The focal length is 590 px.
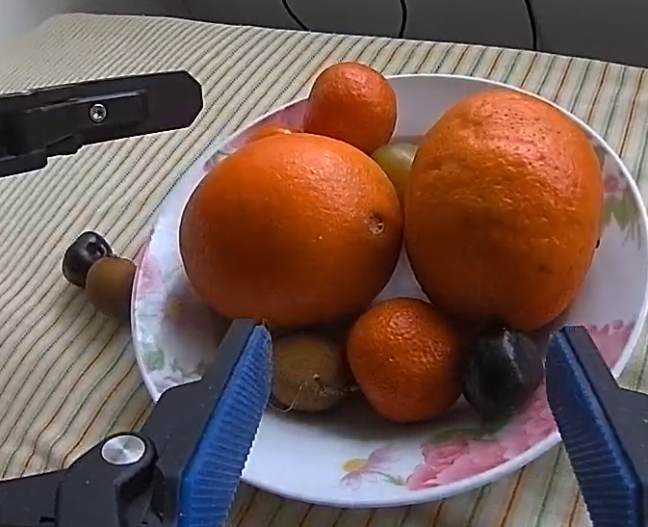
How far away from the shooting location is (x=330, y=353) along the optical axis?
180 mm

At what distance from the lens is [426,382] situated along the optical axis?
16.0cm

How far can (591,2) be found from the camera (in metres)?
0.404

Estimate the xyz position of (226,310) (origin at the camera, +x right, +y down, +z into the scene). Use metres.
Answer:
(-0.032, 0.016, 0.191)

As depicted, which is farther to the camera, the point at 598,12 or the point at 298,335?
the point at 598,12

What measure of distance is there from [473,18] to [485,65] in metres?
0.212

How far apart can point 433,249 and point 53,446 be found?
6.57 inches

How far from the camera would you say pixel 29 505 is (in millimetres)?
75

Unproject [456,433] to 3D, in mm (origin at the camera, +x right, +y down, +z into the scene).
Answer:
(36, 49, 161)

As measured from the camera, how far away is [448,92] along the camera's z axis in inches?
9.40

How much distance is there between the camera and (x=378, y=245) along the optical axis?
17.4 centimetres

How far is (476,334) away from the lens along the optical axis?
0.539 ft

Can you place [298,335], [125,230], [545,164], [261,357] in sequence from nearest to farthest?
[261,357] → [545,164] → [298,335] → [125,230]

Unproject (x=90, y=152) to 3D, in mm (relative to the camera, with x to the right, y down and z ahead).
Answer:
(-143, -62, 335)

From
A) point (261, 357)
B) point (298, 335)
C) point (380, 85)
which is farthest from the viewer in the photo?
point (380, 85)

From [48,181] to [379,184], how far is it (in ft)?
0.783

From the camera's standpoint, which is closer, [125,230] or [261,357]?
[261,357]

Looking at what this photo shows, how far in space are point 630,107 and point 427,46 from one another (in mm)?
123

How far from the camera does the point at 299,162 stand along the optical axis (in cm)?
17.2

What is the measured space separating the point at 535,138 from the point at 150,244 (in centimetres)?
14.7

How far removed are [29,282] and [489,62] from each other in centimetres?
26.9

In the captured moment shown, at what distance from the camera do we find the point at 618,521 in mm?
69

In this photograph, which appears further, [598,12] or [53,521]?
[598,12]
